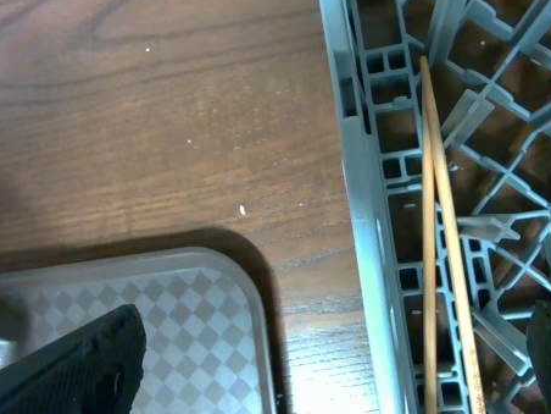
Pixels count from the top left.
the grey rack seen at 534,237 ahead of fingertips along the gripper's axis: 12.6 centimeters
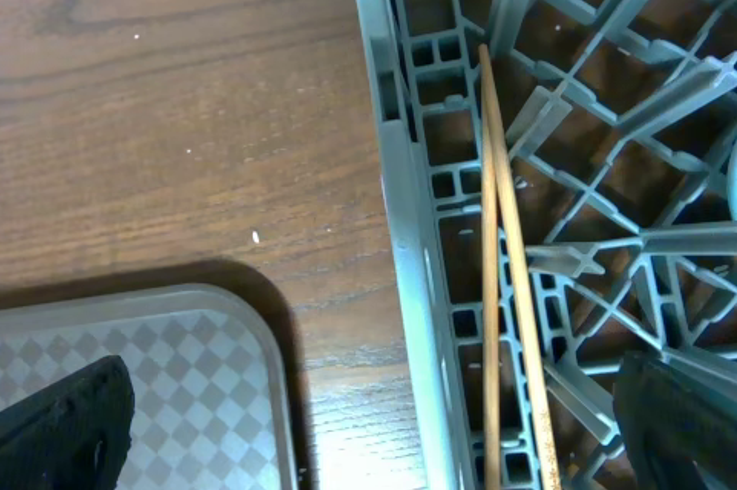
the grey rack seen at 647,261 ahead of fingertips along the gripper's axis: 12.5 centimeters
